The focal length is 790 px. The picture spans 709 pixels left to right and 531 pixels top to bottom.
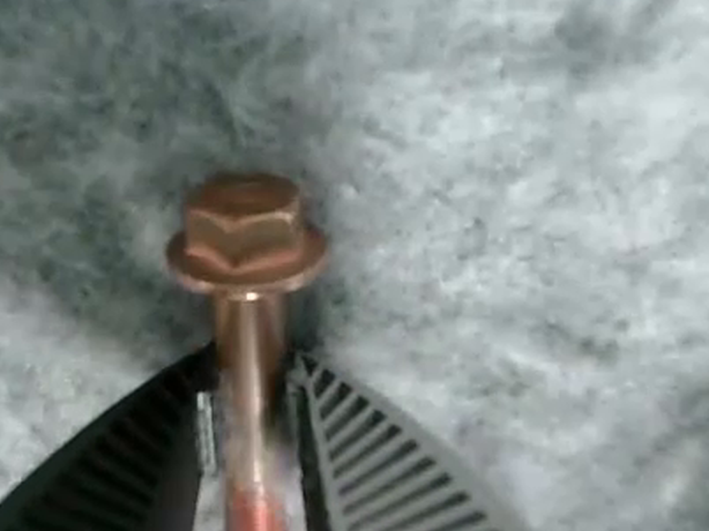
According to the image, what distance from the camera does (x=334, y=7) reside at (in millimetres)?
98

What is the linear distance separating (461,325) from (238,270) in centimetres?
3.5

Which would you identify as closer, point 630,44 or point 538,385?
point 630,44

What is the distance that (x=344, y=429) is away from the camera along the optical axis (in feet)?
0.343

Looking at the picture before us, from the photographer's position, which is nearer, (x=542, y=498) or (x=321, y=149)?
(x=321, y=149)

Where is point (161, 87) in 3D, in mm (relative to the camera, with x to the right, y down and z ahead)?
(-25, -23, 101)

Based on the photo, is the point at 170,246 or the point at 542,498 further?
the point at 542,498

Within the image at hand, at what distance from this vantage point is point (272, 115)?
103 mm

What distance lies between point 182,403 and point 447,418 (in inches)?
1.62

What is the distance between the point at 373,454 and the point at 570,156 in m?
0.046

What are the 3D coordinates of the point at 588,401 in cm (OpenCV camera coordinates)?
(3.5, 2.0, 12.4)

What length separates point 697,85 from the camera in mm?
105

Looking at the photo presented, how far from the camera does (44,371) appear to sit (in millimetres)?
119

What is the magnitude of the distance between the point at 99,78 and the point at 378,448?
5.9 cm

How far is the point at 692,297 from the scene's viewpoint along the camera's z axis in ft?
0.385

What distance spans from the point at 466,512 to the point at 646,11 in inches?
2.49

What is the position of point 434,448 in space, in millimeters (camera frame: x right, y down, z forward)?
(10, 23, 101)

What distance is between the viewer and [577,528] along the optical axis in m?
0.135

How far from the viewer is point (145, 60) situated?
0.327 feet

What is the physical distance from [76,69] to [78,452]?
4.9 centimetres

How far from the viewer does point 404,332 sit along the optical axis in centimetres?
11.8
